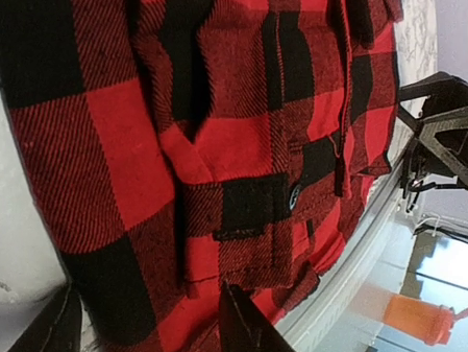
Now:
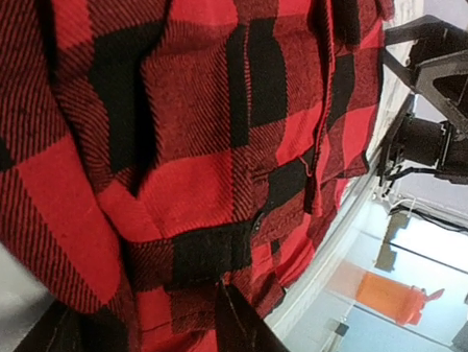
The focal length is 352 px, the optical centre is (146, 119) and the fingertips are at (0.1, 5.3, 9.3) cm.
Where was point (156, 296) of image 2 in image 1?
[205, 244]
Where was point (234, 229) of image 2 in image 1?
[273, 180]
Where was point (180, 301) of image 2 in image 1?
[228, 253]
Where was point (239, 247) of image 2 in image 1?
[279, 198]
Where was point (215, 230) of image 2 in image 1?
[257, 180]
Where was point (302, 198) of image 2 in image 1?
[333, 181]
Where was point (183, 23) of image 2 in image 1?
out of view
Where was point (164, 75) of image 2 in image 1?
[214, 45]
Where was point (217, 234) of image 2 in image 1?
[259, 184]
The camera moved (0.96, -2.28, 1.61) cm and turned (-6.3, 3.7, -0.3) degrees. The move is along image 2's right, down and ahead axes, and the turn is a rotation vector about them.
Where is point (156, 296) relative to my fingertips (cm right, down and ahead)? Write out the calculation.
Same point in image 1: (205, 244)
Lens distortion: too large to triangulate
Estimated depth ~ 9.1 cm
Right of the camera ~ 0.3 cm
Down from the camera ~ 4.9 cm
Offset = (right, down, depth) - fingertips = (0.3, 4.9, 9.1) - (0.1, 5.3, 9.3) = (0.2, -0.4, -0.2) cm
Between the fingers? yes
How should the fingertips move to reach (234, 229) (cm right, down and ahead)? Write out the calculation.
Same point in image 1: (273, 180)
Lens distortion: small
With the camera's turn undone = (273, 180) rotated by (6.3, -3.7, 0.3) degrees = (246, 140)
Shift in y = 140 - 229 = -89 px
Pixels from centre = 140 - 119 = 21 px
Depth = (focal length * move down - pixels from centre * move ahead) / shift = (352 * (-2.28) - 21 * 1.61) / (-89) = (-802.56 - 33.81) / (-89) = -836.37 / (-89) = 9.4 cm
Right of the camera ~ 2.5 cm
Down from the camera ~ 3.1 cm
Offset = (right, down, depth) - fingertips = (2.5, 3.1, 9.4) - (0.1, 5.3, 9.3) = (2.4, -2.2, 0.1) cm
Between the fingers? no
